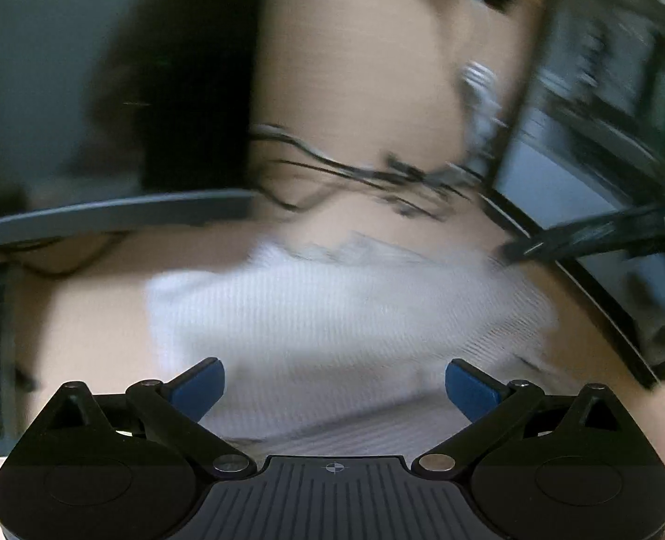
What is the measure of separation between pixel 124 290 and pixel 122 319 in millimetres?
36

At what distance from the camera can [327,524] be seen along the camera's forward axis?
0.043 meters

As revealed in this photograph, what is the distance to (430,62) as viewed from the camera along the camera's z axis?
383 millimetres

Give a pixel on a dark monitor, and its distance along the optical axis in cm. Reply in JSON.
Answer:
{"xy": [98, 212], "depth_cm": 17.1}

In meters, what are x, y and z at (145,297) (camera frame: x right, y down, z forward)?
(-0.157, 0.022, 0.262)

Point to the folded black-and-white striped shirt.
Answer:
(332, 314)

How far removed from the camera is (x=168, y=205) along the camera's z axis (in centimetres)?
18.5

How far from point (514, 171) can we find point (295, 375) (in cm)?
39.1

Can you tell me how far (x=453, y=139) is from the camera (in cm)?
46.8

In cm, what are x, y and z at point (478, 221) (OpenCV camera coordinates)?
(20.6, -6.9, 45.8)

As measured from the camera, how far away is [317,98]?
1.244 feet

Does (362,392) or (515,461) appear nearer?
(515,461)

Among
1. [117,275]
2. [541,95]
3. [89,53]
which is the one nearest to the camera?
[89,53]

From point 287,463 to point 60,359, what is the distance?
24.3 cm

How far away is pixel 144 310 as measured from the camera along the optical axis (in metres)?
0.252

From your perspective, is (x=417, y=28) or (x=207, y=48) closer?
(x=207, y=48)

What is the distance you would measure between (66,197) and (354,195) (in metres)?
0.342

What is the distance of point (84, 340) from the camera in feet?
0.710

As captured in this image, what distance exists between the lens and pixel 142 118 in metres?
0.155
